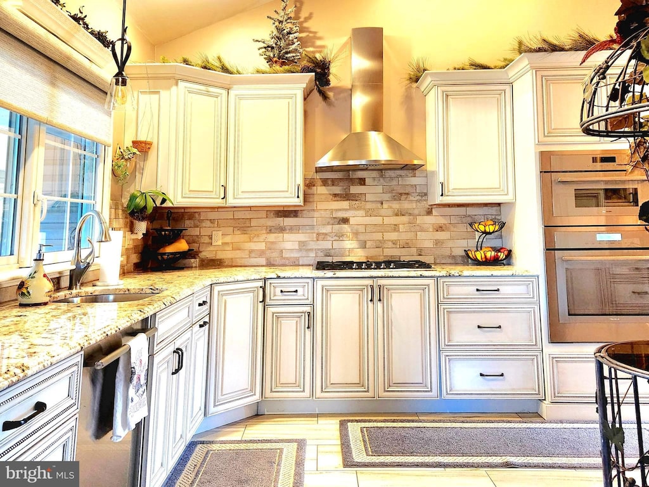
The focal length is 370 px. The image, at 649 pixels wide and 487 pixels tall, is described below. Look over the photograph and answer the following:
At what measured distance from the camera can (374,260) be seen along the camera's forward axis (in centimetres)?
310

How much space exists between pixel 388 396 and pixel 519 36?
314 cm

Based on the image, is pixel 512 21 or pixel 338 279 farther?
pixel 512 21

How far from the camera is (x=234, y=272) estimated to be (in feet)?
8.50

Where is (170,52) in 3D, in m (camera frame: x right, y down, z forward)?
(-1.33, -1.66, 3.23)

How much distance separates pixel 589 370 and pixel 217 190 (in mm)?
2836

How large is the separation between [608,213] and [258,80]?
8.57ft

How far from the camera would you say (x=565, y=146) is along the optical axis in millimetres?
2543

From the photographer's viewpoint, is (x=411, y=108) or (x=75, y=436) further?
(x=411, y=108)

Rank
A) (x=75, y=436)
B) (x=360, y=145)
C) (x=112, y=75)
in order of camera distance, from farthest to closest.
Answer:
1. (x=360, y=145)
2. (x=112, y=75)
3. (x=75, y=436)

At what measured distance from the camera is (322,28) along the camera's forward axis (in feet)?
10.7

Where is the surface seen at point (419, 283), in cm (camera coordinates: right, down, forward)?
(65, 27, 252)

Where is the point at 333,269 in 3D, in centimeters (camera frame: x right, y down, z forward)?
(7, 19, 266)

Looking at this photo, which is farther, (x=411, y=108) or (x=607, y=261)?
(x=411, y=108)

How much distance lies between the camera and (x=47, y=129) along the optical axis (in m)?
1.95

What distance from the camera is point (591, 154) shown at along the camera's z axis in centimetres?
249

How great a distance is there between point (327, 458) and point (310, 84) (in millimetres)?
2606

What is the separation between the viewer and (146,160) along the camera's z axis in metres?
2.68

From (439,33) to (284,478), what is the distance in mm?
3513

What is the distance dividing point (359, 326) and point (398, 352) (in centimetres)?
31

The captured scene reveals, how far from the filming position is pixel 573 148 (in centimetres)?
254

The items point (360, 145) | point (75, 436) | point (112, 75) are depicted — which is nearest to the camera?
point (75, 436)

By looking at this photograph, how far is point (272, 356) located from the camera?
2488 millimetres
